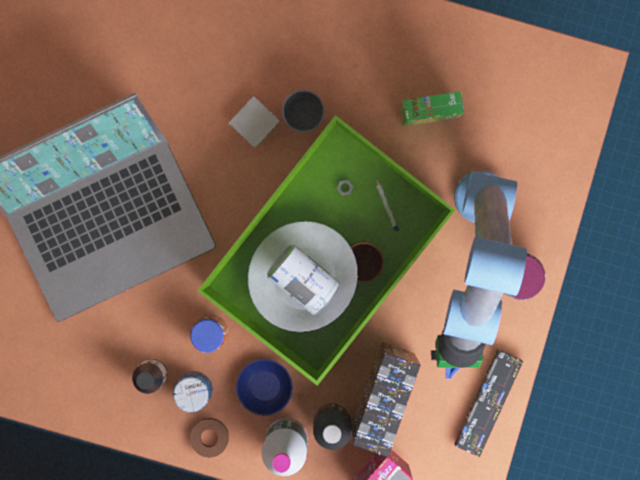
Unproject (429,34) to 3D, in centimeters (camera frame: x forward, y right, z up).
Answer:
(311.8, 19.6, 36.8)

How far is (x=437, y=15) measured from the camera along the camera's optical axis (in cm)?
311.7

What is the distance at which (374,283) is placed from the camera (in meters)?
3.126

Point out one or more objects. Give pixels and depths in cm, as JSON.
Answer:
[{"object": "bottle", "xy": [332, 426], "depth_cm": 296.9}, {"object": "jar", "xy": [192, 391], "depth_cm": 303.8}]

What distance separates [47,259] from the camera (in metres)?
3.120

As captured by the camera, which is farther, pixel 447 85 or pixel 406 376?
pixel 447 85

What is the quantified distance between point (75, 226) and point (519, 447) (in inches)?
48.78

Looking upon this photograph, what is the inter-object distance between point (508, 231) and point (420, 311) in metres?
0.481

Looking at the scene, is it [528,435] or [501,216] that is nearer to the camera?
[501,216]

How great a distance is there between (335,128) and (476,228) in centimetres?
48.9

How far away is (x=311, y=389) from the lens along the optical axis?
3134mm

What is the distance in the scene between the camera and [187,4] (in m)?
3.120

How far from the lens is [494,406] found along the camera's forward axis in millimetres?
3093

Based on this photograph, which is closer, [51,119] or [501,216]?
[501,216]

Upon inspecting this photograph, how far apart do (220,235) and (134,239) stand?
154 mm

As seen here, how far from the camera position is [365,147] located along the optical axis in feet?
10.237

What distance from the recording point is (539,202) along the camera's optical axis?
3123 millimetres

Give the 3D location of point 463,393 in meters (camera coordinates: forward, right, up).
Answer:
(3.132, 0.258, -0.276)
